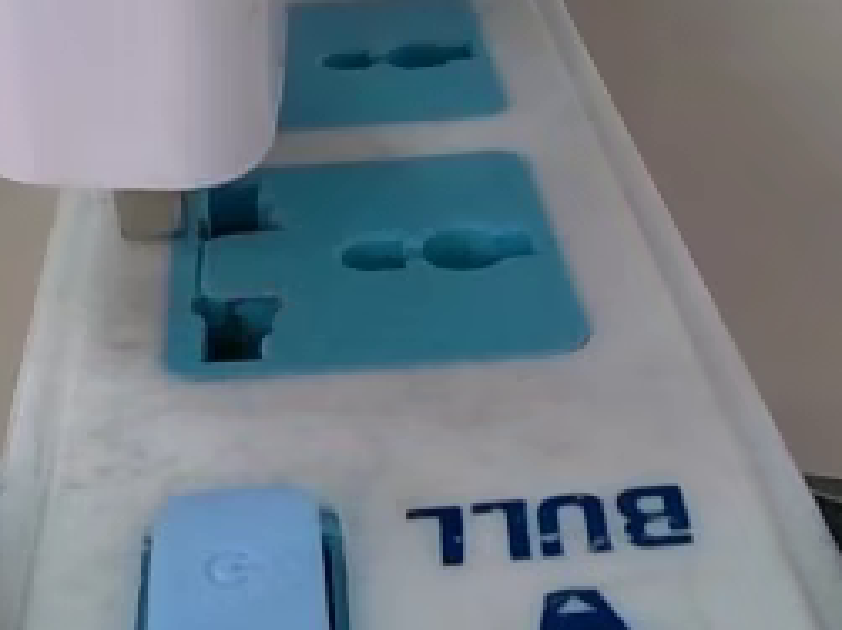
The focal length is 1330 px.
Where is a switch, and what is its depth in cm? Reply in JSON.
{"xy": [229, 611], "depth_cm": 7.5}
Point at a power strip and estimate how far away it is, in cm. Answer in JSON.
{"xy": [387, 490], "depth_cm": 8.6}
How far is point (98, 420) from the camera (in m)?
0.09
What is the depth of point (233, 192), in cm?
11.9
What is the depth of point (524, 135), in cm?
12.4
